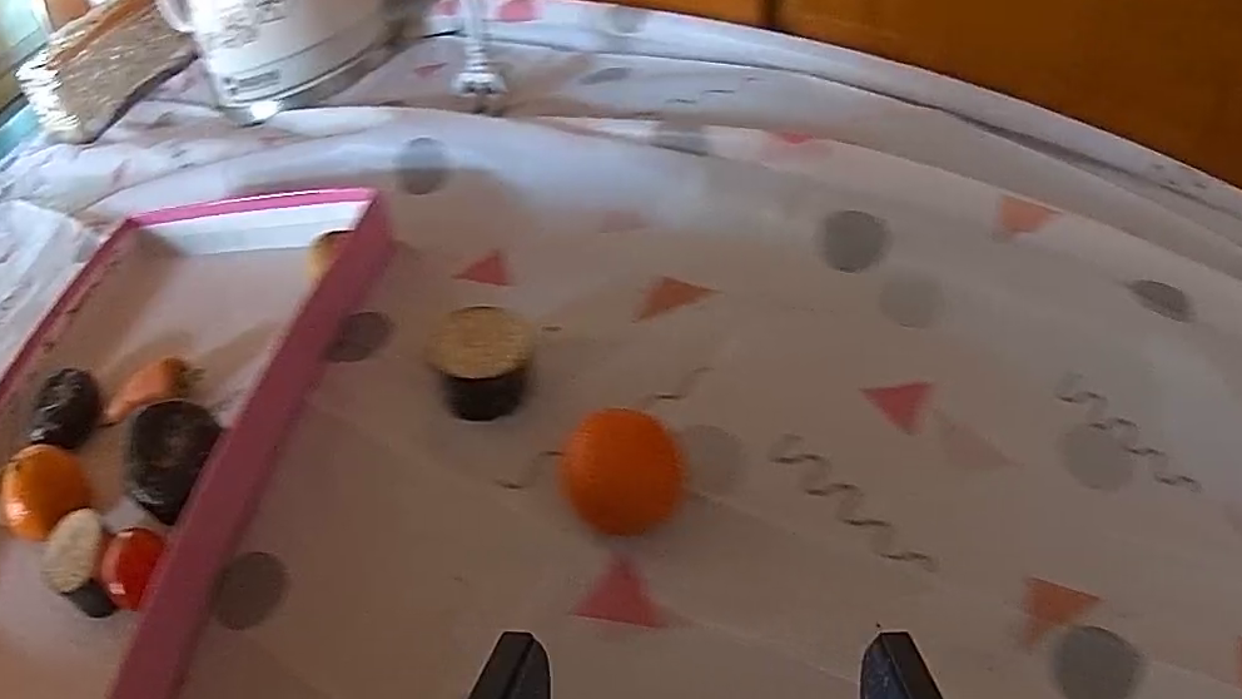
Question: Towing the white kettle and the loose orange seen at (624, 472) away from the lens together, is the white kettle the trailing one?
Answer: no

Question: Moving the center of a region of interest from the white kettle over to the loose orange seen at (624, 472), is the horizontal move to the left or right?
Answer: right

Question: If the picture loses rows of pixels from its bottom, does the white kettle outlast the loose orange seen at (624, 472)?
Answer: yes

Question: To push the loose orange seen at (624, 472) away from the white kettle, should I put my hand on the left or right side of the loose orange seen at (624, 472), as seen from the camera?
Answer: left

Question: With two side-by-side cameras at this spot, which would have the smaller pixel offset between views: the loose orange seen at (624, 472) or the white kettle?
Answer: the white kettle

Question: Which side edge of the image, right or left, would the pink-rimmed tray seen at (220, 497) reach if pushed sideways along the longest route out?
Answer: right

